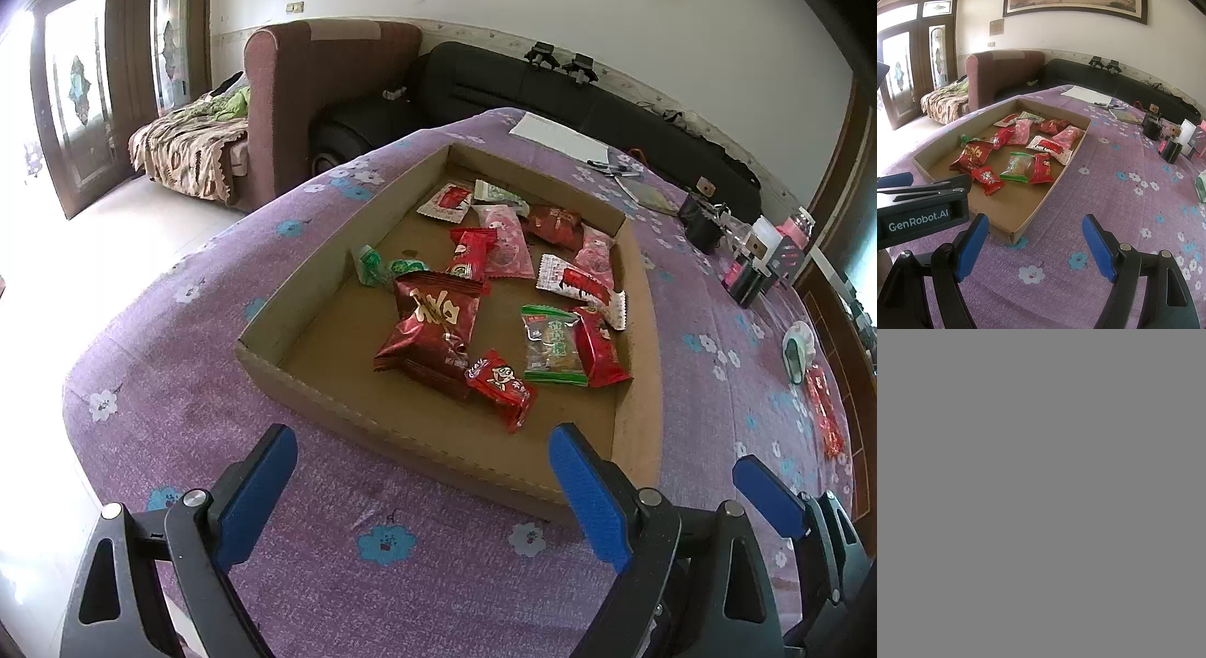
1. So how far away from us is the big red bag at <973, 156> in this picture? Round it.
22 cm
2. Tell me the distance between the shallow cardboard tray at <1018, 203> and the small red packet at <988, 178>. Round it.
5 cm
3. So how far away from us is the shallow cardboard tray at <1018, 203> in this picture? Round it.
19 cm
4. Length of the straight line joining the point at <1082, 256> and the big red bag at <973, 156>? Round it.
20 cm
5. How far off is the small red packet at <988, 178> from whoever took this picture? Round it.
20 cm
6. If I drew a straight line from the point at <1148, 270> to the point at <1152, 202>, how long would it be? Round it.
21 cm
